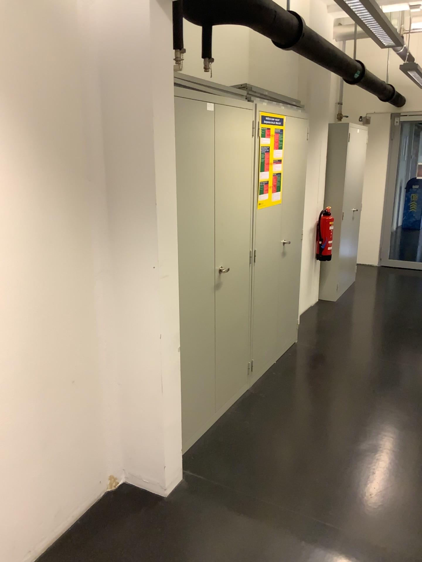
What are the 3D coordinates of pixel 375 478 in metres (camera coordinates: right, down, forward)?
(0.84, 1.03, 2.36)

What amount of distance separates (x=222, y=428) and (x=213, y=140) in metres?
1.67

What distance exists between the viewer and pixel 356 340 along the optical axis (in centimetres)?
410

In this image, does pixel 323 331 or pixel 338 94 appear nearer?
pixel 323 331

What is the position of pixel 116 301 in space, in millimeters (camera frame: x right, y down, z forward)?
(-429, 119, 2139)

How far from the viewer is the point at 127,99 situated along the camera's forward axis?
1871mm

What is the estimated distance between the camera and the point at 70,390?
6.63 feet

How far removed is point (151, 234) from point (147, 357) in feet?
1.85

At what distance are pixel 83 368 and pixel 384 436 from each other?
1.77m

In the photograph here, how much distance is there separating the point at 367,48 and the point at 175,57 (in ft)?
8.28

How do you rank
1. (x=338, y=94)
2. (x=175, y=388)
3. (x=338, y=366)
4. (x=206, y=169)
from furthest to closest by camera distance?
(x=338, y=94) → (x=338, y=366) → (x=206, y=169) → (x=175, y=388)

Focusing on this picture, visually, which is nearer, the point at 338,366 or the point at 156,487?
the point at 156,487

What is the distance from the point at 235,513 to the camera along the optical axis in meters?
2.14

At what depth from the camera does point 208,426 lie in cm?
281

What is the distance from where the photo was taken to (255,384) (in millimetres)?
3344

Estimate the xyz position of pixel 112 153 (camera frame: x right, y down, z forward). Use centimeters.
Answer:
(-41, -51, 196)

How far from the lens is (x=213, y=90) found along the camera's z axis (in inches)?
97.9

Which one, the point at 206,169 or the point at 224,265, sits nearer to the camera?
the point at 206,169

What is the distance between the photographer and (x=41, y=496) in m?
1.94

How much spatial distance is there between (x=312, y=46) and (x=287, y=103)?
28.7 inches

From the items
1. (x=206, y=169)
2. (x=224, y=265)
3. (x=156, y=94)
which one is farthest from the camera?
(x=224, y=265)

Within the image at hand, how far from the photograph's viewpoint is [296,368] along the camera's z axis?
3.59m

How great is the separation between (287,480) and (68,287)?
145 cm
